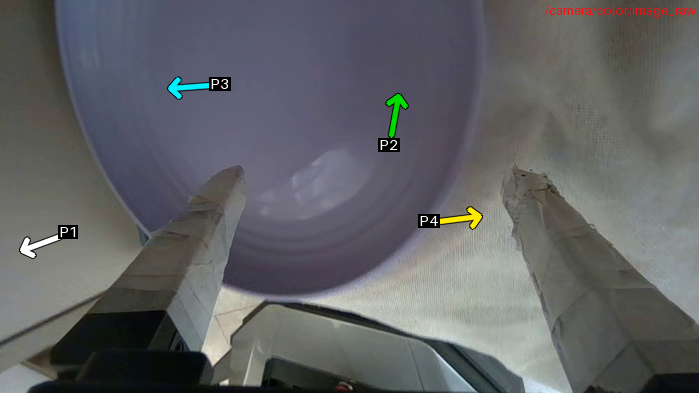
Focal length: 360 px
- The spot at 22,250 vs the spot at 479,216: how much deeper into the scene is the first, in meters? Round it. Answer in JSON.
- {"answer_m": 0.06}
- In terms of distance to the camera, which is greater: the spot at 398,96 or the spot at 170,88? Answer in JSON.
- {"answer": "spot at 170,88"}
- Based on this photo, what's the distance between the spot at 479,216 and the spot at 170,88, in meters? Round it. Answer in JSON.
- {"answer_m": 0.16}
